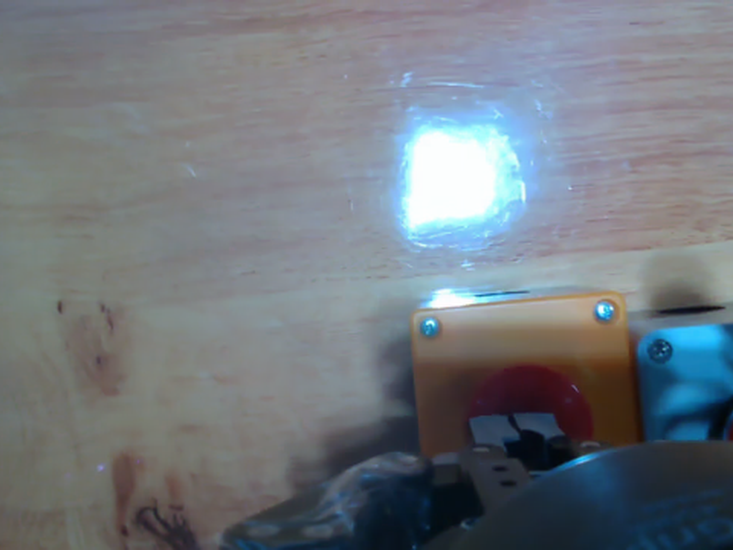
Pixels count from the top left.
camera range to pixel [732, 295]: 0.284 meters.
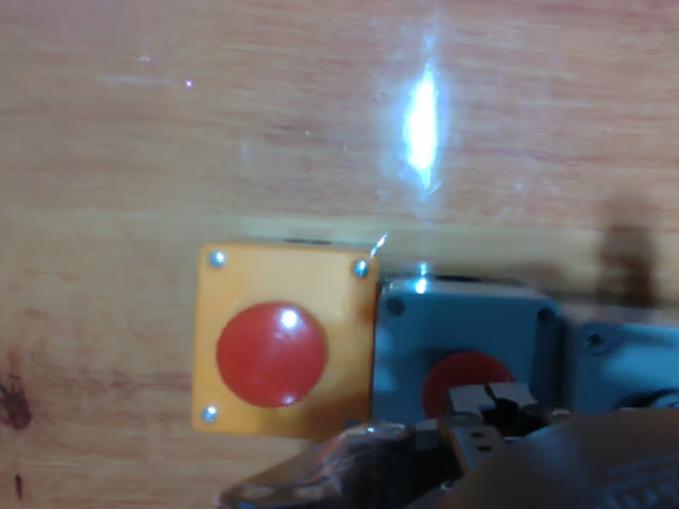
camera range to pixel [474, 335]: 0.247 meters.
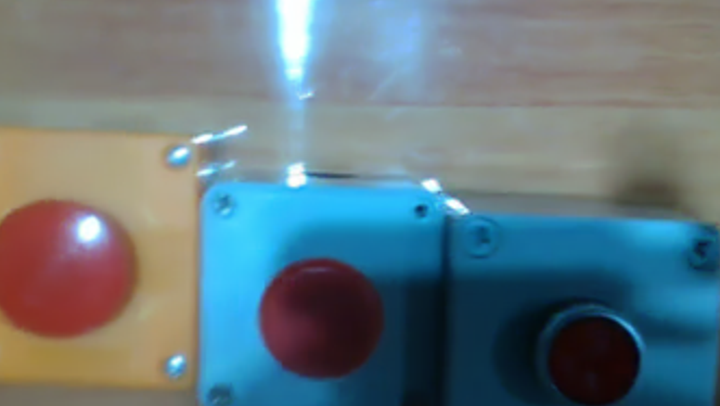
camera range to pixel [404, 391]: 0.290 meters.
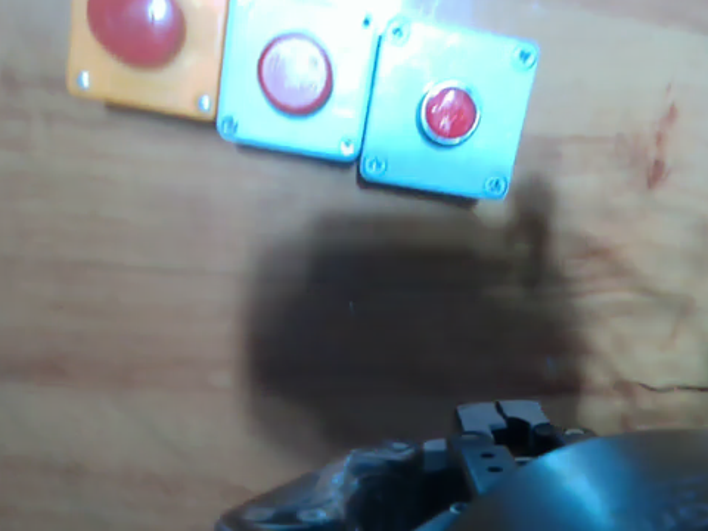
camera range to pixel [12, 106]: 0.396 meters.
